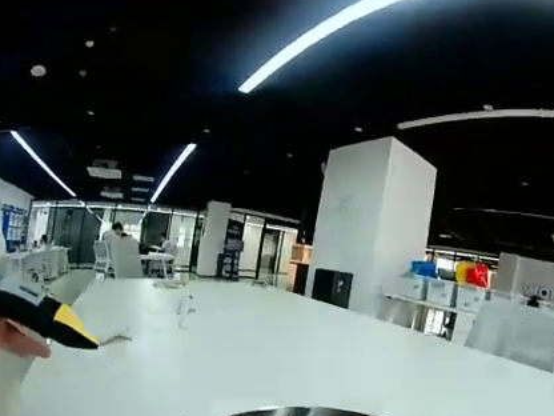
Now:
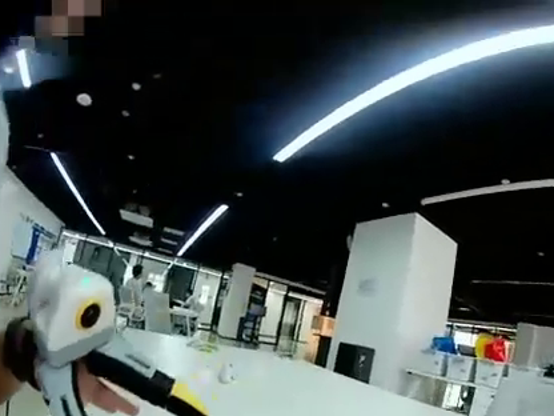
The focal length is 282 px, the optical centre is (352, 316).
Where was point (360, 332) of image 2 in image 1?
[337, 257]
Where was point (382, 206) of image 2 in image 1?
[356, 130]
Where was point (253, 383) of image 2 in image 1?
[215, 314]
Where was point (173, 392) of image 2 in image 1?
[58, 317]
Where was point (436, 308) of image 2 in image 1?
[414, 233]
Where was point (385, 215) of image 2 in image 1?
[360, 140]
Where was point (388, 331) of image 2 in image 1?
[366, 255]
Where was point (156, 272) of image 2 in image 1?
[131, 223]
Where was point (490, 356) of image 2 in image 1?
[472, 281]
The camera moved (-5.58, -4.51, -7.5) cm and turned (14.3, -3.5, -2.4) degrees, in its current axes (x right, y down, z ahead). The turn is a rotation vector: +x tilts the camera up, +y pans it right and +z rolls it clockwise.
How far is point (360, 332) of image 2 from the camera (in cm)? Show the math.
Same point in image 1: (337, 257)
Lens distortion: small
Without the rotation = (337, 257) rotated by (-14.3, 3.5, 2.4) degrees = (355, 328)
Disparity in x = 355 - 360 = -5 px, too small to triangulate
Depth ≈ 328.2 cm
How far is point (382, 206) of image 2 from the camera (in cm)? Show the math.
Same point in image 1: (356, 130)
Lens distortion: too large to triangulate
Depth ≈ 337.3 cm
